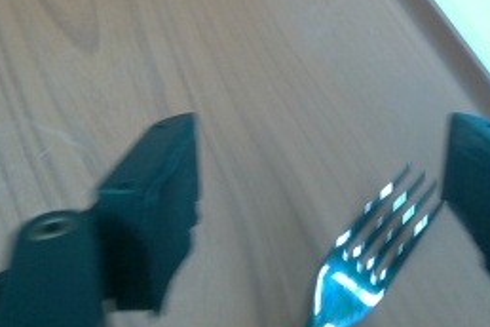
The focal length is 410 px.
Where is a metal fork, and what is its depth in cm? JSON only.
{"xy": [361, 267], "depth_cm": 15.9}
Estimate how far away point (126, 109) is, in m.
0.180
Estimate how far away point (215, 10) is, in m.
0.199
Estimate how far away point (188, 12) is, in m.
0.198
